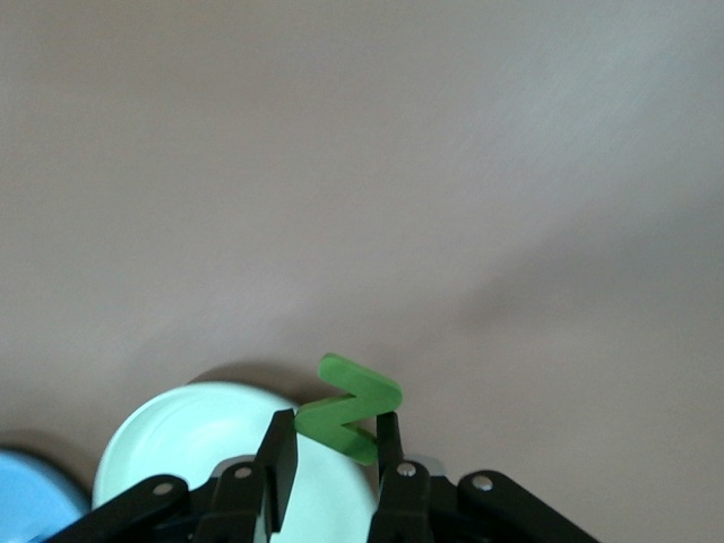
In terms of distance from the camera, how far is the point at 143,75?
0.255 meters

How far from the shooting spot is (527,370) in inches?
8.82

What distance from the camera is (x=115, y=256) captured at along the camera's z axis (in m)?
0.279

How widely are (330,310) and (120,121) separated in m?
0.174

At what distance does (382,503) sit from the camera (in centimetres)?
9.8

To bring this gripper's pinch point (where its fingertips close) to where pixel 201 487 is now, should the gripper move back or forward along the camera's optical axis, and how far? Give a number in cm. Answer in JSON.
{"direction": "back", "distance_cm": 4.5}

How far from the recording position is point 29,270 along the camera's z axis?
296 millimetres

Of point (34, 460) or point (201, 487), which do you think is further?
point (34, 460)

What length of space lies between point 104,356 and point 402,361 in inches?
7.94

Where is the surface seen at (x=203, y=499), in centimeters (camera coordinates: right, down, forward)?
(-4.2, 5.9, 11.2)

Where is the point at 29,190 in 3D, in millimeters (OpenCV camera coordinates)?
(-221, -55, 287)

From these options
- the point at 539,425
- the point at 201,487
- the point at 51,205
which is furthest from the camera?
the point at 51,205

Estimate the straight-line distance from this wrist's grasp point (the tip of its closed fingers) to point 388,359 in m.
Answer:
0.085

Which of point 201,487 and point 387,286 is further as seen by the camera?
point 387,286

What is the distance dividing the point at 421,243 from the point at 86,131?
22.1 cm

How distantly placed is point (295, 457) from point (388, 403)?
4.0 cm

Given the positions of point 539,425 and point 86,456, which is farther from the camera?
point 86,456

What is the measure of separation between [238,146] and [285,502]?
191 millimetres

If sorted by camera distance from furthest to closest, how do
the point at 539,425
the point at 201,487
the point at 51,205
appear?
the point at 51,205 → the point at 539,425 → the point at 201,487

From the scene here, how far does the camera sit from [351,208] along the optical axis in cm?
23.8

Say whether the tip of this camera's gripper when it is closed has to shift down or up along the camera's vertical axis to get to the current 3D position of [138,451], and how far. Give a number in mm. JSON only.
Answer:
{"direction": "down", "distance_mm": 48}

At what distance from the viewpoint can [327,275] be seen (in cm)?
24.7

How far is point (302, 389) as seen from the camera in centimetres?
25.9

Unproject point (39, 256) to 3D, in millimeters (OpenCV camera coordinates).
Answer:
(-220, -12, 293)

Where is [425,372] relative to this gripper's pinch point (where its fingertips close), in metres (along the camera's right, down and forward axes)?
(0.044, -0.005, 0.076)

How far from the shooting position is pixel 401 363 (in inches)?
9.56

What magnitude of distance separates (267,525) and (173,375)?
190mm
